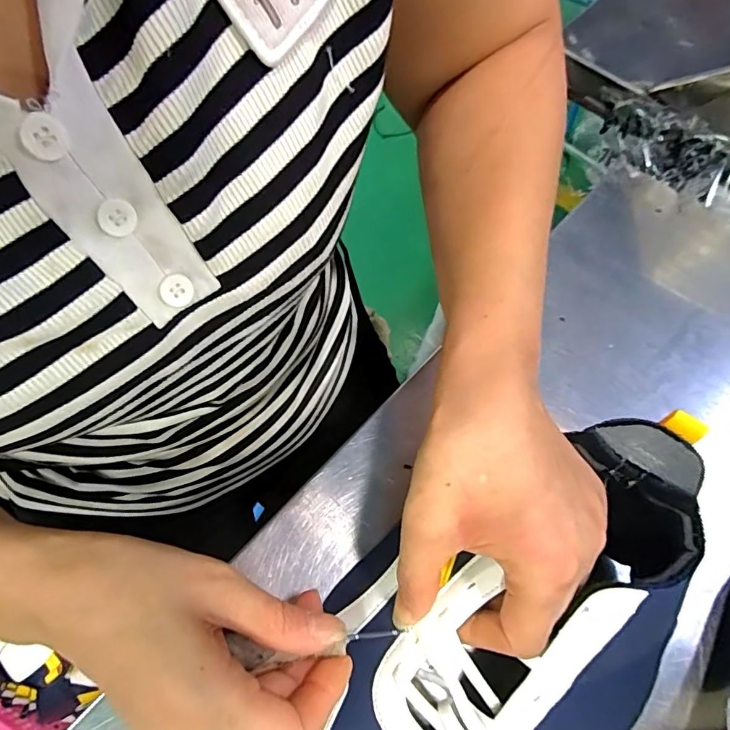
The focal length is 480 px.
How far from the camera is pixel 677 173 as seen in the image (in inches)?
18.25

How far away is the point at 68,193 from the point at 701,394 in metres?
0.385

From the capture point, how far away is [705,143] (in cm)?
45.1

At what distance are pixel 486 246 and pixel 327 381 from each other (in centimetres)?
19.7

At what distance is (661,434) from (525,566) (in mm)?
98

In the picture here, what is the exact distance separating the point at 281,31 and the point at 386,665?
25.1 cm

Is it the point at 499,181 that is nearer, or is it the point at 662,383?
the point at 499,181

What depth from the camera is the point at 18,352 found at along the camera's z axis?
0.472ft

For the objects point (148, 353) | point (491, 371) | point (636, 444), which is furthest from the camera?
point (636, 444)

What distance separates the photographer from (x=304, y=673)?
7.51 inches

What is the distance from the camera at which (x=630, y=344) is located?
361 millimetres

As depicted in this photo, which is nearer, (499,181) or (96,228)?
(96,228)

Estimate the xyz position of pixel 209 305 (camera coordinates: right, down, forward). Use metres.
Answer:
(-0.057, -0.021, 0.173)

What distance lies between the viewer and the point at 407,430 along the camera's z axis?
1.038 ft

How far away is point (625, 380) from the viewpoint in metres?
0.342

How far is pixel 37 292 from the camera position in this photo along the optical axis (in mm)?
141

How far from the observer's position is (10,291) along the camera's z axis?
0.448 ft

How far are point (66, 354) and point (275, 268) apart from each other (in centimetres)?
7.8

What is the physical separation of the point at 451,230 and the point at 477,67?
0.082 metres

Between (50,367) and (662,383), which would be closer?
(50,367)

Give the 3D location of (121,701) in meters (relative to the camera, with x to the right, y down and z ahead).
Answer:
(-0.085, 0.117, 0.150)

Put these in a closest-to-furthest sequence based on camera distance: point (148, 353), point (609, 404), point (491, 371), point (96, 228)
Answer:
point (96, 228) < point (148, 353) < point (491, 371) < point (609, 404)

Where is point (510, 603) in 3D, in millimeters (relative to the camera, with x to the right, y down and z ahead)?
(58, 96, 190)
